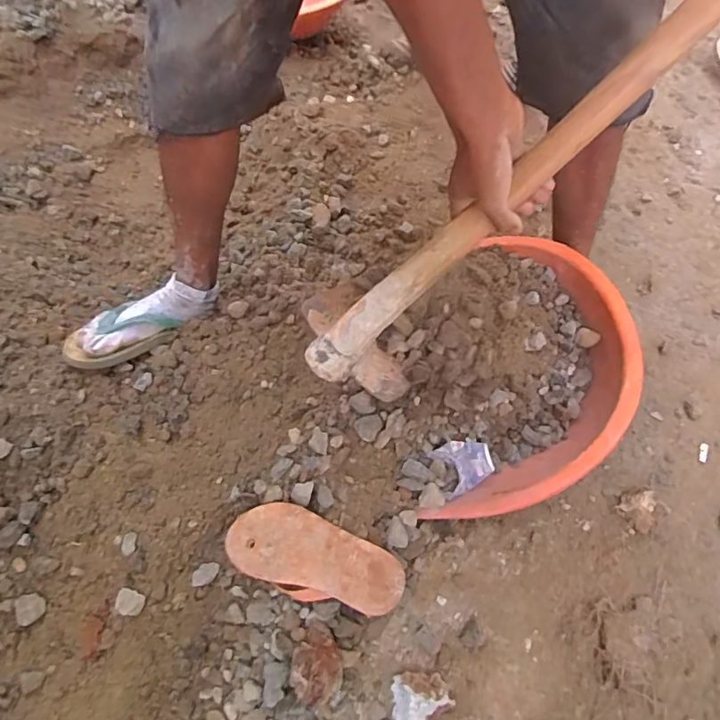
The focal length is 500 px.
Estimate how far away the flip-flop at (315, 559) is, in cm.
66.5
